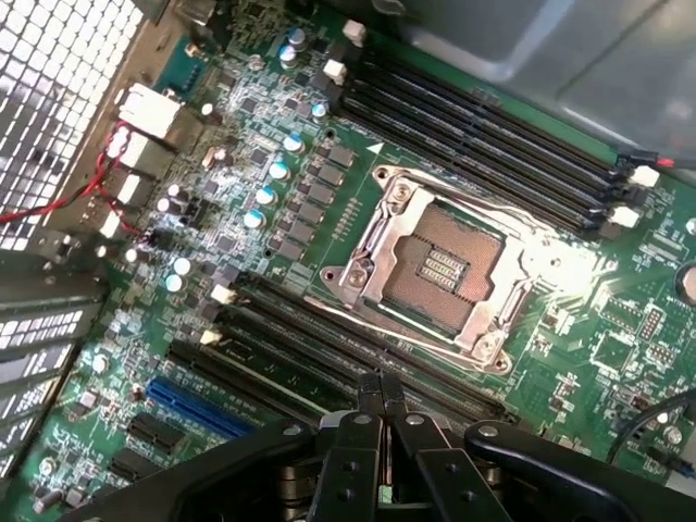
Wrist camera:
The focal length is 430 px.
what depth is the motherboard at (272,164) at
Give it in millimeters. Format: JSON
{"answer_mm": 211}

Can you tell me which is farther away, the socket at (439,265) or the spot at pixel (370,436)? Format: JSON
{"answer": "socket at (439,265)"}

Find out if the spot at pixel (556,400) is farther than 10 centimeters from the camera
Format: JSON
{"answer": true}

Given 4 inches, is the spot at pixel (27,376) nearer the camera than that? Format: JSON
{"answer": false}

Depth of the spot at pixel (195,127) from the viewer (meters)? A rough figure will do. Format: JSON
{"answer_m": 0.21}

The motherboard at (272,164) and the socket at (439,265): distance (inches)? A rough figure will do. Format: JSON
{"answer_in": 4}

